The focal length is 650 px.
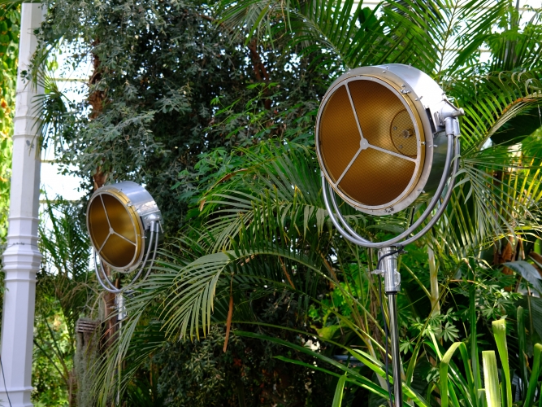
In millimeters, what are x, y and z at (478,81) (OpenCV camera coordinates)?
(880, -516, 2765)

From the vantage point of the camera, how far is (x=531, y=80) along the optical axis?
2.43m

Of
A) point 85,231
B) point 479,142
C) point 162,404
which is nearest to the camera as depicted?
point 479,142

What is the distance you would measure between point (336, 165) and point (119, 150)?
2292 mm

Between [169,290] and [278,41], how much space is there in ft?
6.14

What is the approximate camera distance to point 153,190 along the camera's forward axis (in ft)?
13.6

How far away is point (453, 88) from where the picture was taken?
9.37 feet

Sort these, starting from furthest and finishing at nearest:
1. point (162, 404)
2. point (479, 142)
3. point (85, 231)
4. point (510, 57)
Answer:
point (85, 231)
point (162, 404)
point (510, 57)
point (479, 142)

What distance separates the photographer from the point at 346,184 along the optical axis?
6.49 ft

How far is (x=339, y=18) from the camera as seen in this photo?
9.47ft

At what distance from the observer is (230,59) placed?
4.31m

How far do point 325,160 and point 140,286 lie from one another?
4.75 ft

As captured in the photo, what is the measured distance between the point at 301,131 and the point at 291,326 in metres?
1.12

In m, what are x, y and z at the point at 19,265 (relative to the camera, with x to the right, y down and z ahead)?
(-1.64, 0.41, 4.26)

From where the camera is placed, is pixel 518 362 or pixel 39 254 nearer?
pixel 518 362

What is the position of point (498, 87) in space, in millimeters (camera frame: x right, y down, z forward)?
(1005, -511, 2876)

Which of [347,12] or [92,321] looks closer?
[347,12]

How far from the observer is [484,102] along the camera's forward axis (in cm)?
297

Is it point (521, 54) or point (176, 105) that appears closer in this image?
point (521, 54)

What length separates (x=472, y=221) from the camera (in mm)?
3218

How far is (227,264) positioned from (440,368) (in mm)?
978

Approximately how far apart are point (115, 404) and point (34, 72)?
2204 millimetres

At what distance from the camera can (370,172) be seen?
190 centimetres
